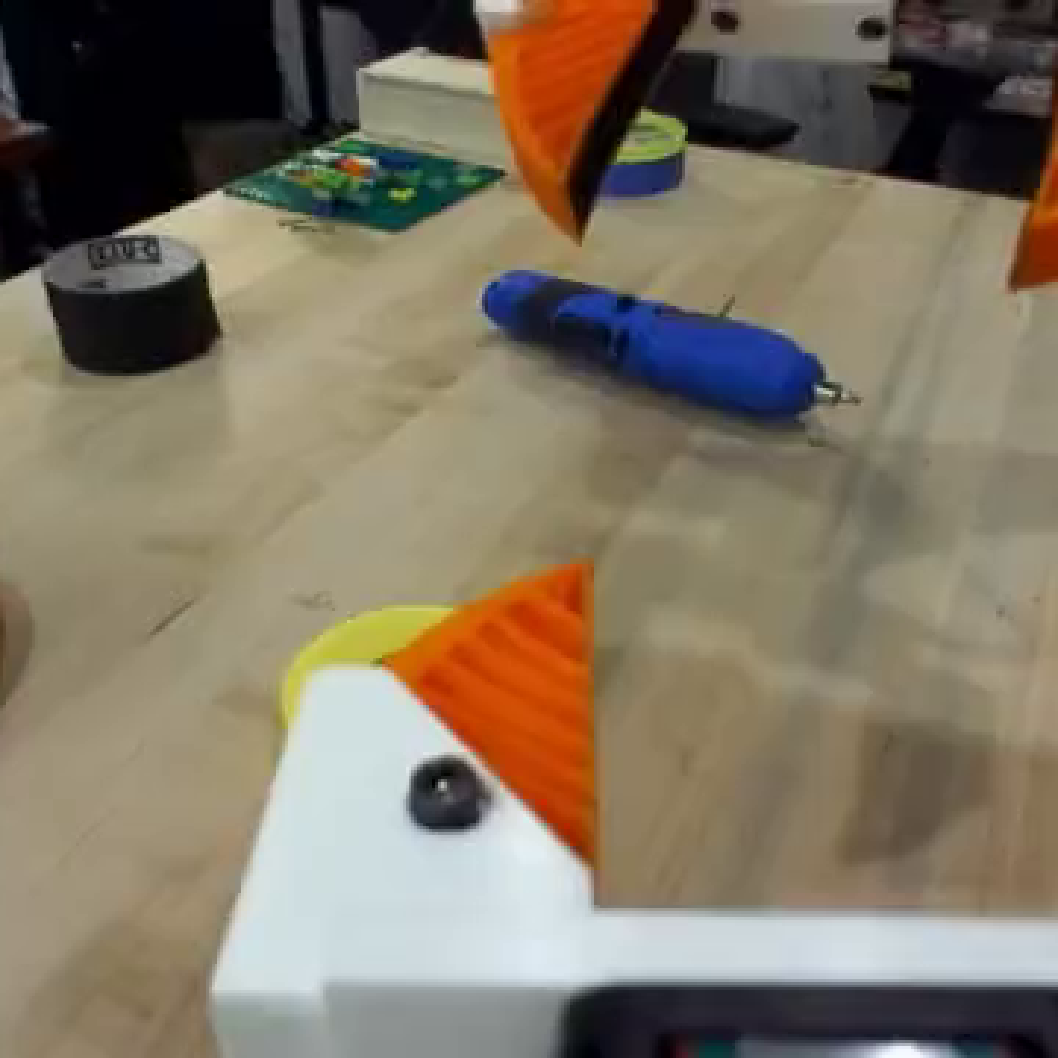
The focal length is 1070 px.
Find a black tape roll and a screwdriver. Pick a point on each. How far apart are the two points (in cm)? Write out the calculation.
Black tape roll: at (127, 283), depth ≈ 58.0 cm
Screwdriver: at (721, 362), depth ≈ 55.5 cm
Difference across the image ≈ 32.2 cm
Depth difference = 58.0 - 55.5 = 2.5 cm
Total distance = √(difference across the image² + depth difference²) = √(32.2² + 2.5²) = 32.3 cm
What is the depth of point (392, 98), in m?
0.95
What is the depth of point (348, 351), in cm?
62.0
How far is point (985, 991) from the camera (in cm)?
10.6
